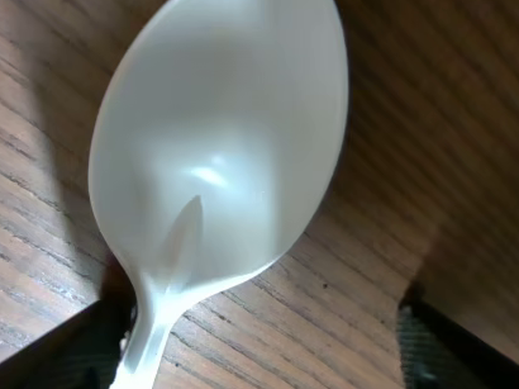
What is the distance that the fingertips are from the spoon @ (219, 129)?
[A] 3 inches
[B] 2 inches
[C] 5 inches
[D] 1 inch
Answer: [B] 2 inches
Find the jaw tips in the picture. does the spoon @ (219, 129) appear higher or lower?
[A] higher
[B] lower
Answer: [A] higher
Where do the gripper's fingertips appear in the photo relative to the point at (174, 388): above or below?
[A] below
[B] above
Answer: [B] above
